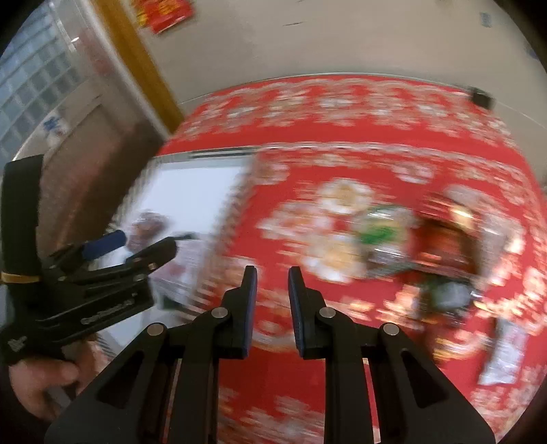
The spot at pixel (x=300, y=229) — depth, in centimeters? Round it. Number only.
23
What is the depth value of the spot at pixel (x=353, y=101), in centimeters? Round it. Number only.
34
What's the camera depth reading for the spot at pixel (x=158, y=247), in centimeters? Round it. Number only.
15
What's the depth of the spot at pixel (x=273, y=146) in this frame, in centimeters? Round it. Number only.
32
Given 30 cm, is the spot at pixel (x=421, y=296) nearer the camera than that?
yes
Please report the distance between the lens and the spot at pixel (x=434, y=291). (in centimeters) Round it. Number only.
13
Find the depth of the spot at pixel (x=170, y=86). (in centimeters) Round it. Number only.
56
